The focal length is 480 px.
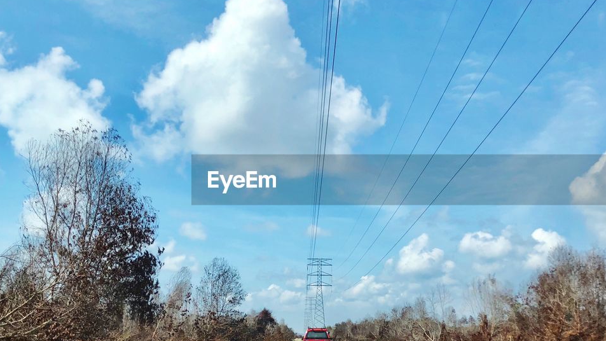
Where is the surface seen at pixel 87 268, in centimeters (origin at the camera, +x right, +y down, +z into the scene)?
(-965, 438, 2156)

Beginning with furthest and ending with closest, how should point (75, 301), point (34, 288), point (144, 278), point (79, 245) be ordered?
point (144, 278) > point (79, 245) > point (75, 301) > point (34, 288)

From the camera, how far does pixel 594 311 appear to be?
36.5 metres

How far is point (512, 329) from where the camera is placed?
1291 inches

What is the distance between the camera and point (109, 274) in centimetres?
2433

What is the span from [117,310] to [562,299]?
31745 mm

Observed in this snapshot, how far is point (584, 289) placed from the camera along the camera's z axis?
39829mm

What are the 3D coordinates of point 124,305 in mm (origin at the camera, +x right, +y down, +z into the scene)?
(-10940, 8289, 29412)

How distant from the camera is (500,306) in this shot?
169 ft

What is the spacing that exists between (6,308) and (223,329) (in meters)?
26.0

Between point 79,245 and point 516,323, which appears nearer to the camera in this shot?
point 79,245

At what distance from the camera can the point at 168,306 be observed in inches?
1258

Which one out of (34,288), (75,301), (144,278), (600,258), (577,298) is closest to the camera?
(34,288)

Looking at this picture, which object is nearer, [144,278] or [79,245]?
[79,245]

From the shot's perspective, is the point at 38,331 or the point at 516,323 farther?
the point at 516,323

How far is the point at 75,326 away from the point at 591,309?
3750cm

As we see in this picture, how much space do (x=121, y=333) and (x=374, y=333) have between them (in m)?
41.2

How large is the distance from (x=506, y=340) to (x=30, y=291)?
24.0 meters

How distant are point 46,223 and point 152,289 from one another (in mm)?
9059

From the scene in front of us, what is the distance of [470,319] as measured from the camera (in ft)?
156

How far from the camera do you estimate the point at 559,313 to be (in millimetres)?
25908

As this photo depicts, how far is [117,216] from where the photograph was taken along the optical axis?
85.6 feet

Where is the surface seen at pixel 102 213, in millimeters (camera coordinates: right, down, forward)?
(-10479, 2256, 25248)
